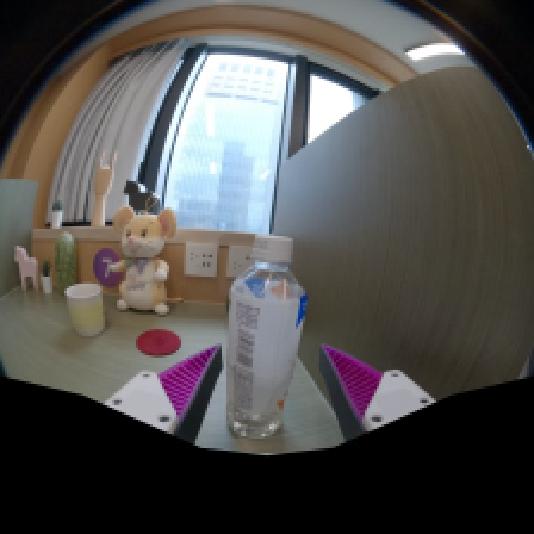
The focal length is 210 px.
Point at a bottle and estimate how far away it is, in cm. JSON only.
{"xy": [268, 303], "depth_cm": 14.3}
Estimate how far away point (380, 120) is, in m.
0.154
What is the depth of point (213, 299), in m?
0.574
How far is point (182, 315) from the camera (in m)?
0.467
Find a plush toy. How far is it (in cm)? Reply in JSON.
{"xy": [146, 234], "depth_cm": 41.7}
